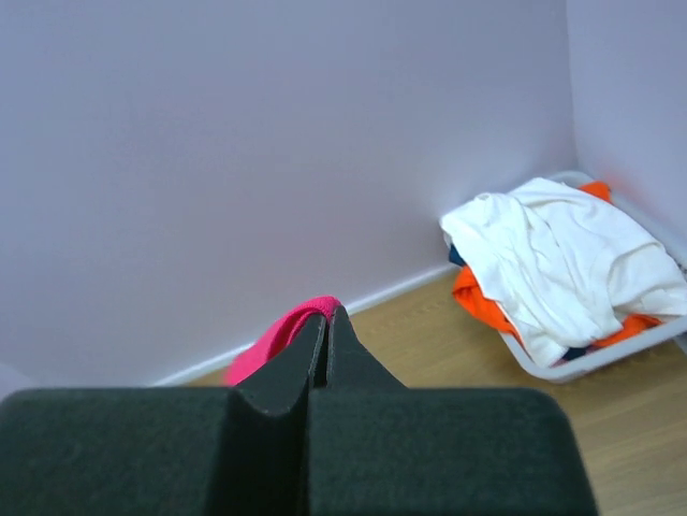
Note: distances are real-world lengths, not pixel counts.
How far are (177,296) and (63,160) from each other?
1.010 feet

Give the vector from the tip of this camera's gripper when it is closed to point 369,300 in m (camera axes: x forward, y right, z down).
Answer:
(0.724, 0.054, 0.063)

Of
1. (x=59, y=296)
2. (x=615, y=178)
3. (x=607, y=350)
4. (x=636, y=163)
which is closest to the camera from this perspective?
(x=607, y=350)

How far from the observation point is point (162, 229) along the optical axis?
709mm

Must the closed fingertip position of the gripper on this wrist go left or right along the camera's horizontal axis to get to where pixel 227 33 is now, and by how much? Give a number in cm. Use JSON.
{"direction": "left", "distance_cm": 14.5}

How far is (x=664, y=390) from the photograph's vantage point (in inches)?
21.63

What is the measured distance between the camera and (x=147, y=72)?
54.4cm

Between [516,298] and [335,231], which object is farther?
[335,231]

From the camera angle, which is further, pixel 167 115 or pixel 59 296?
pixel 59 296

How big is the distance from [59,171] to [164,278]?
24.8cm

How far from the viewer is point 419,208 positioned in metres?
0.76

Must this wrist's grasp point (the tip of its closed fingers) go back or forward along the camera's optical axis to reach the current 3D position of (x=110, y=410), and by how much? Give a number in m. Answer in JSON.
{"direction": "back", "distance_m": 0.115}

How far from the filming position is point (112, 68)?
53.4 centimetres

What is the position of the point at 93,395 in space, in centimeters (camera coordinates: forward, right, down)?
(3.5, -2.1, 1.1)

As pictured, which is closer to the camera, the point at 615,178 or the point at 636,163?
the point at 636,163

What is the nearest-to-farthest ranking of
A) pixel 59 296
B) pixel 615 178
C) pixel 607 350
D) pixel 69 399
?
1. pixel 69 399
2. pixel 607 350
3. pixel 615 178
4. pixel 59 296

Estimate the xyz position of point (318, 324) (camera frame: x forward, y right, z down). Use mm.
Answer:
(126, -8, 19)

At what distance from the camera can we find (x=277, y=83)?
582mm

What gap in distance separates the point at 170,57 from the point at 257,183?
0.21 metres

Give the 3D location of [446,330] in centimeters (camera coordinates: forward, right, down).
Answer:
(74.9, 17.7, 12.5)

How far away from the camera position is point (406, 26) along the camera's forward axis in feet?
1.83

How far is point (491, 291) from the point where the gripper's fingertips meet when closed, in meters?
0.52

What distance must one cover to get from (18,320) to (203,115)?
1.849 ft

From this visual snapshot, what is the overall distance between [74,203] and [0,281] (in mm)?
230

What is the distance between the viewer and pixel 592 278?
58.6 centimetres

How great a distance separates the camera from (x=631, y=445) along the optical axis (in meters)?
0.53

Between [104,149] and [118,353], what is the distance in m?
0.47
